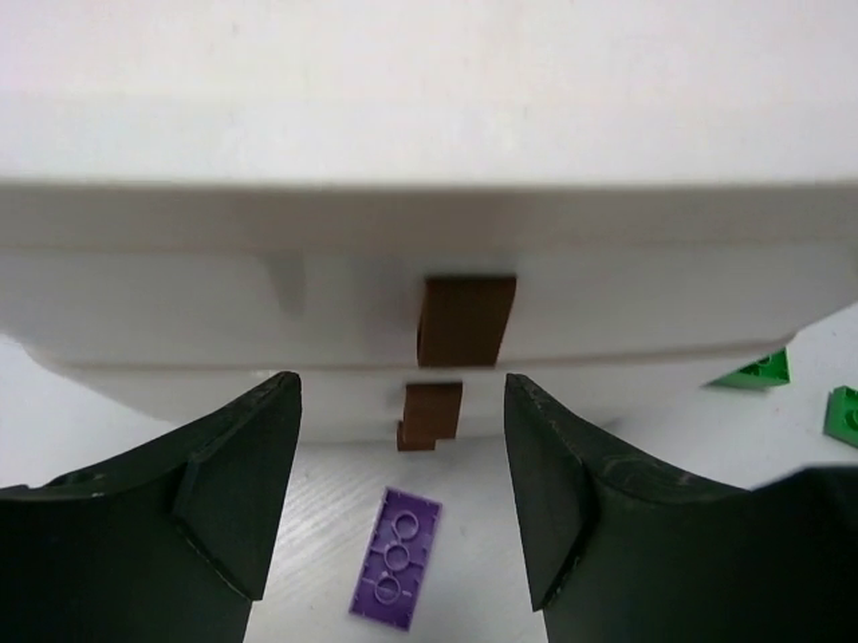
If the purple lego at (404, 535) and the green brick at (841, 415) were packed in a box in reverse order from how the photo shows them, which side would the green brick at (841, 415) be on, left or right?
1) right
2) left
2
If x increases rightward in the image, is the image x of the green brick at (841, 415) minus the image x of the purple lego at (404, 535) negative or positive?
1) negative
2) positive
2
